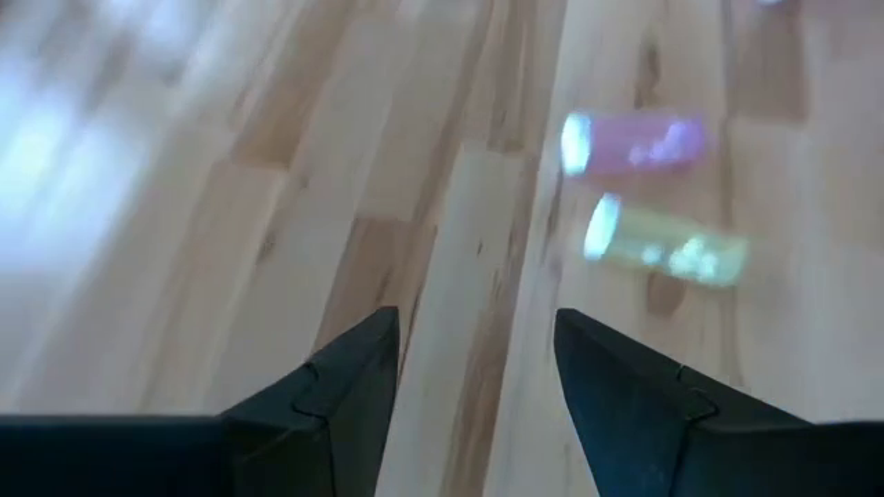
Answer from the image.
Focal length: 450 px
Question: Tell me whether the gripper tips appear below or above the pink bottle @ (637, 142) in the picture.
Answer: Below.

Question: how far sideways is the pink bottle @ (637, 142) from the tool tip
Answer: Right by 8.3 centimeters.

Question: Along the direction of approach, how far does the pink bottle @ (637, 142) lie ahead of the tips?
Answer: 12.5 centimeters.

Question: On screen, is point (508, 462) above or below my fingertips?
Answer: Below.

